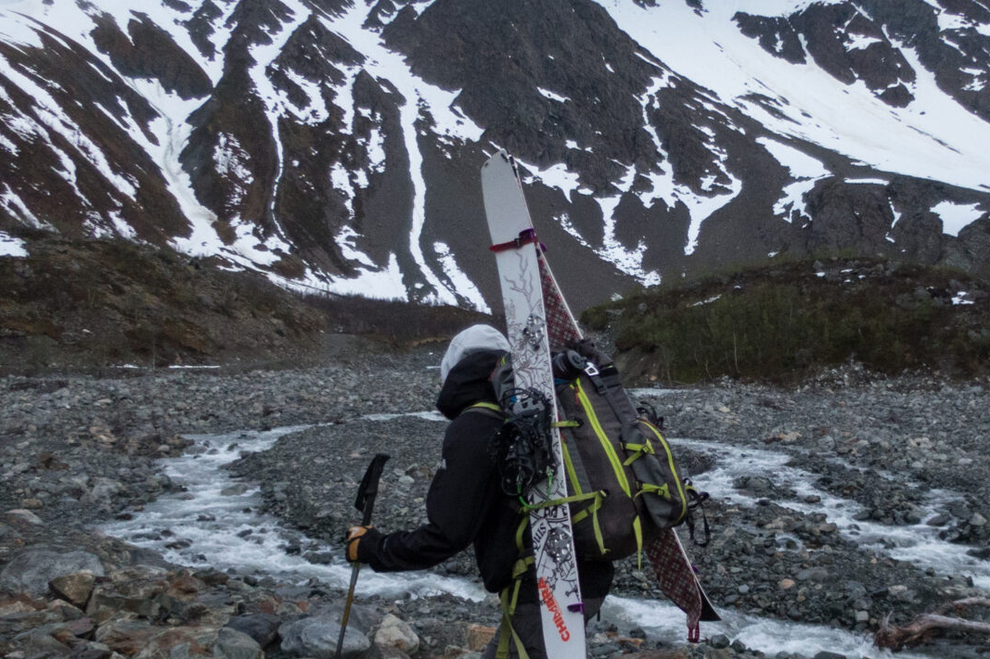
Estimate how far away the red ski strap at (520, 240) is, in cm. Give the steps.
Edge pixels: (489, 248), (538, 237)
True span ≈ 25.0 cm
Span in pixels = √((538 - 489)² + (248 - 237)²) = 50 px
Focal length ≈ 830 px
Depth = focal length × true span / span in pixels = 830 × 25.0 / 50 = 415.0 cm
